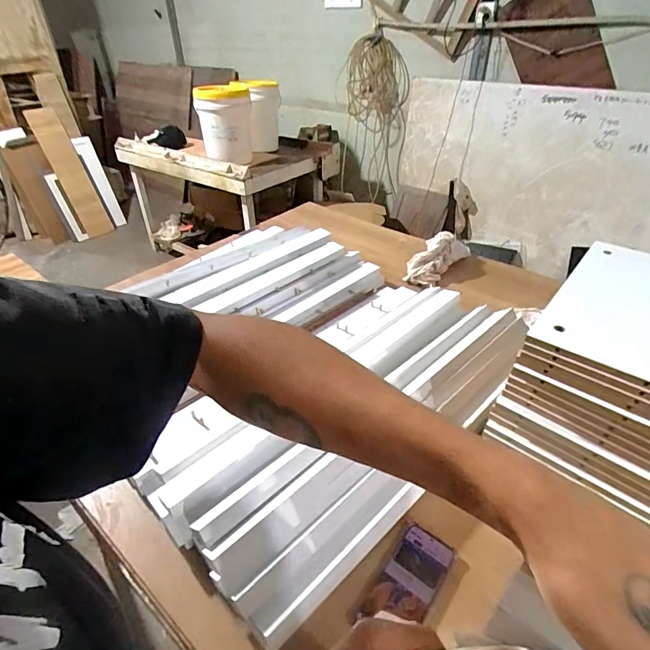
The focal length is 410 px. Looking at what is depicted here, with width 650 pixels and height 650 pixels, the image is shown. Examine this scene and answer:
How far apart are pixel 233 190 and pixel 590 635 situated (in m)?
2.422

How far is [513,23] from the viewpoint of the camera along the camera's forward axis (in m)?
2.178

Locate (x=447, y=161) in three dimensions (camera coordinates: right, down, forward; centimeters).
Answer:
(79.9, -106.7, 266.5)

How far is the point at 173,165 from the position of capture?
2474mm

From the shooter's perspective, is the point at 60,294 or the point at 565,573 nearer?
the point at 565,573

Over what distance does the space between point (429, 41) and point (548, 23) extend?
0.618 m

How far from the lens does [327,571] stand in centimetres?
53.4

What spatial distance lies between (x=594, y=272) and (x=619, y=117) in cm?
184.3

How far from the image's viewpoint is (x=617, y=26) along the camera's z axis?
76.29 inches

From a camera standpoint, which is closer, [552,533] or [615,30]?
[552,533]

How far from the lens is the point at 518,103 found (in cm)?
233.0

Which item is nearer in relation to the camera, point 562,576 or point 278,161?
point 562,576

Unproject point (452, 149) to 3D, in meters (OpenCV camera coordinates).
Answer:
(0.821, -1.137, 2.648)

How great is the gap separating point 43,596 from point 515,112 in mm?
2824

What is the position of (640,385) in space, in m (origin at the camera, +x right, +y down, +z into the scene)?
(0.367, 0.071, 0.477)

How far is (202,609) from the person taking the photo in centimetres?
55.2

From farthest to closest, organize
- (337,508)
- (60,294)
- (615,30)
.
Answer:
(615,30) > (337,508) > (60,294)

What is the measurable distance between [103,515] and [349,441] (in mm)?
606

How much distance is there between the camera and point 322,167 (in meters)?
2.665

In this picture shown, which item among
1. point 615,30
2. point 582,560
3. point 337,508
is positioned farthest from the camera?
point 615,30

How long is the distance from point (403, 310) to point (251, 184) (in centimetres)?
156.2

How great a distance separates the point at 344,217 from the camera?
162.2cm

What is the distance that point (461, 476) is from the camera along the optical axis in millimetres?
202
